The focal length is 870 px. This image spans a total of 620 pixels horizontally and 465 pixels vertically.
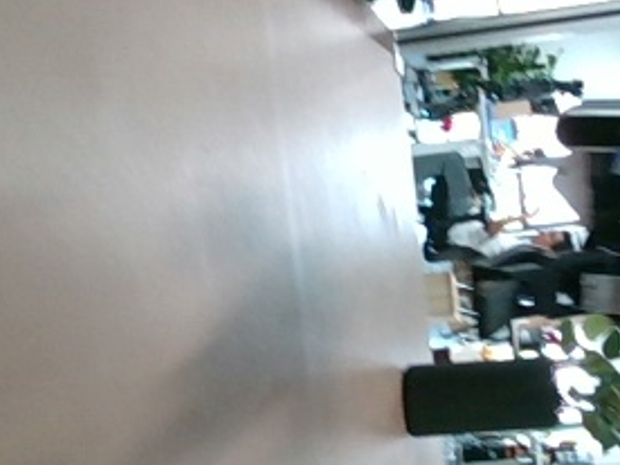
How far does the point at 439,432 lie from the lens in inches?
40.84

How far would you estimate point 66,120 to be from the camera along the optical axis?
0.362m

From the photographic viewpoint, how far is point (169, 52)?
476 mm

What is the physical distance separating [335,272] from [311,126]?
139 mm

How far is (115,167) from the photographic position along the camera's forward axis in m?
0.400

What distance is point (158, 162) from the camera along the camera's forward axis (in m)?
0.446

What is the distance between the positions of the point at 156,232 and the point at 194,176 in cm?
6.9

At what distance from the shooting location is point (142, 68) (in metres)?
0.441

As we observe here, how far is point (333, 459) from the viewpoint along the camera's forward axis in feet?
2.400

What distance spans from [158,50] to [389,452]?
0.666m

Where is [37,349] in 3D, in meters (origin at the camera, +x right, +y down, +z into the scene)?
(-0.098, 0.042, 0.321)

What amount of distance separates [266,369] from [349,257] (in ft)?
1.062

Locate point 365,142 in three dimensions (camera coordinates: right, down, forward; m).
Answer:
(0.069, -0.110, 1.067)

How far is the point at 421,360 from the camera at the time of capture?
1367 mm

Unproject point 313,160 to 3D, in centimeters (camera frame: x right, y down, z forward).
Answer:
(0.4, -6.5, 79.1)

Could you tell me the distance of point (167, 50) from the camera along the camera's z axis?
477 millimetres
